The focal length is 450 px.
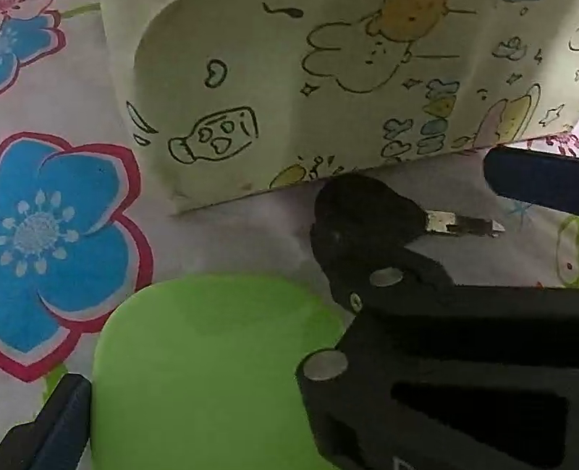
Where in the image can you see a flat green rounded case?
(226, 434)

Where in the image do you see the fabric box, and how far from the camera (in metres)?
(364,50), 0.101 metres

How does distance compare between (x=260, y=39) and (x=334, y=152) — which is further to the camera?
(x=334, y=152)

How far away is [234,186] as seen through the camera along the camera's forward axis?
136 mm

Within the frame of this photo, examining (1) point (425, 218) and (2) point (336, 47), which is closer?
(2) point (336, 47)

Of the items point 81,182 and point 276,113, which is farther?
point 81,182

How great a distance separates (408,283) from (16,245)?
0.411 feet

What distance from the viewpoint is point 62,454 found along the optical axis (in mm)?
79

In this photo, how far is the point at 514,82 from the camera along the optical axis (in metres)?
0.13

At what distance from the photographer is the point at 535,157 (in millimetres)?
135

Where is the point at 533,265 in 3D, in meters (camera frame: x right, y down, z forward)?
(0.096, 0.010, 0.154)

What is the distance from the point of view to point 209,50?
86mm

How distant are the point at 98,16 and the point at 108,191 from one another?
0.12 metres

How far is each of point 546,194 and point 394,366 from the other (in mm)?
106

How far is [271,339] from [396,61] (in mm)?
81

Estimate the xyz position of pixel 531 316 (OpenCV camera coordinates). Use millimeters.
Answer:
(40, 12, 64)

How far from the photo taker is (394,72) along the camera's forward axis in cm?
11.2

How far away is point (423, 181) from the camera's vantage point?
164 millimetres

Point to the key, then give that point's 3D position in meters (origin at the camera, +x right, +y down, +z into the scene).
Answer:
(457,223), at (0.062, -0.005, 0.157)

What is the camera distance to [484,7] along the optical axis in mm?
97
